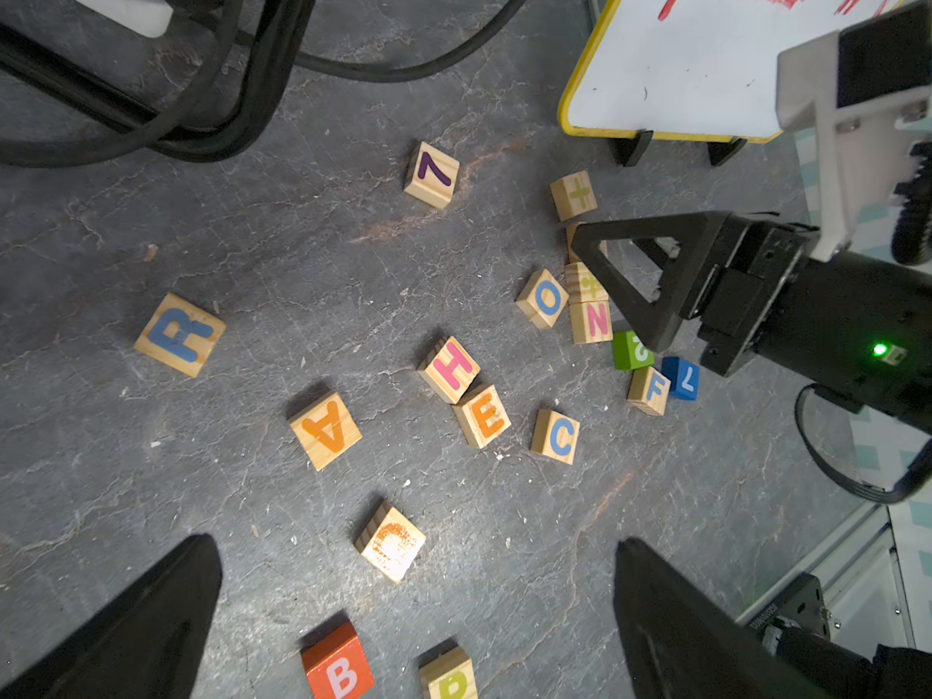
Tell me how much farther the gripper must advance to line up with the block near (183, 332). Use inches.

Roughly 4.5 inches

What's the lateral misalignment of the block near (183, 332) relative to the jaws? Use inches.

Left 4.4 inches

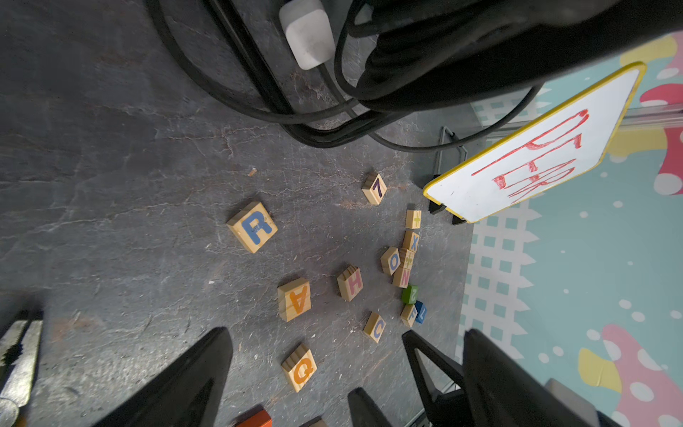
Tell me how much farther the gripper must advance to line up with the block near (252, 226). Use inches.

Roughly 4.2 inches

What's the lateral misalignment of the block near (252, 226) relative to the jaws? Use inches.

Left 3.0 inches

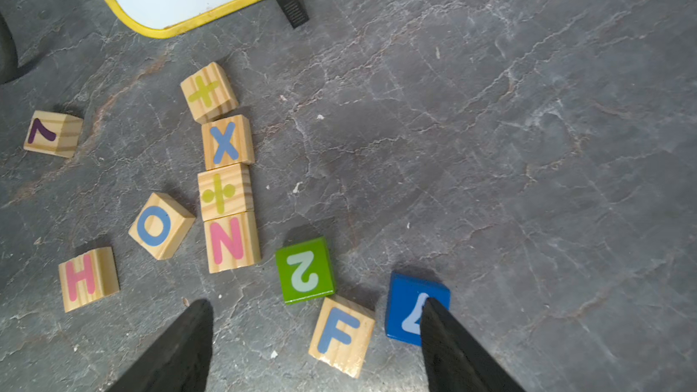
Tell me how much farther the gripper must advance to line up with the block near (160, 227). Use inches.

Roughly 3.4 inches

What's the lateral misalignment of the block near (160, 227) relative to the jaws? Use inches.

Left 4.1 inches

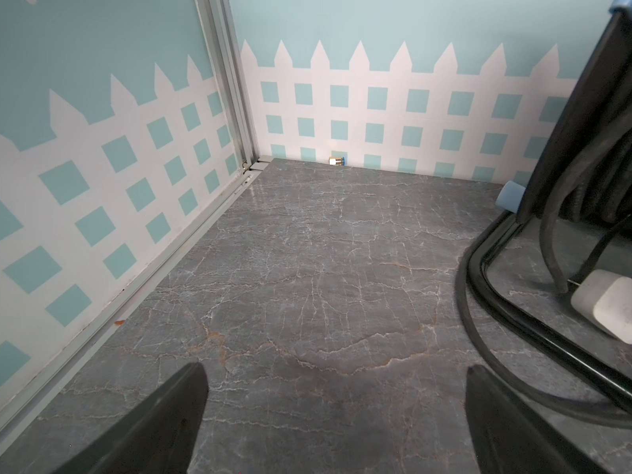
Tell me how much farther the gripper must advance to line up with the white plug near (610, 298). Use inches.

Roughly 3.5 inches

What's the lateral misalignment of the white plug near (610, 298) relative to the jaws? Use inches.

Right 8.1 inches

